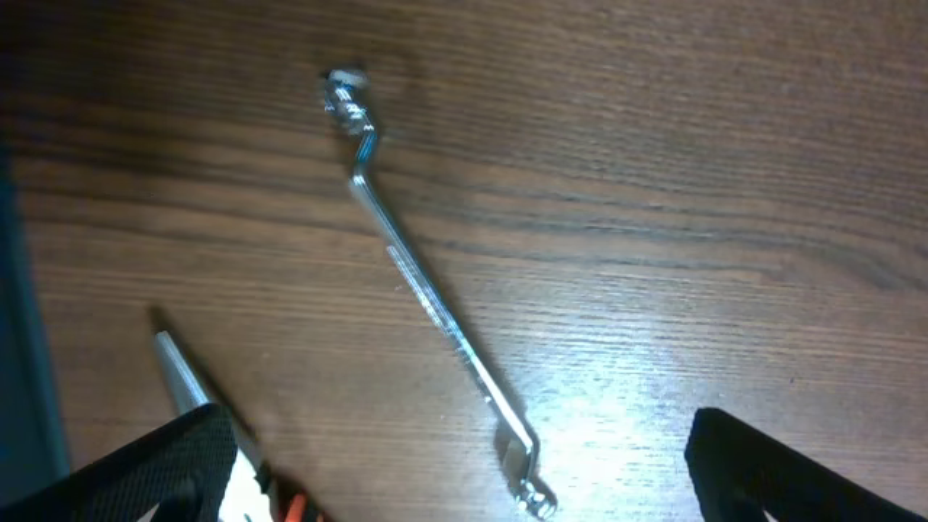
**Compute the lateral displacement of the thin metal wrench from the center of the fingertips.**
left 0.033 m

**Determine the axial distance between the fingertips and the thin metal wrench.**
0.071 m

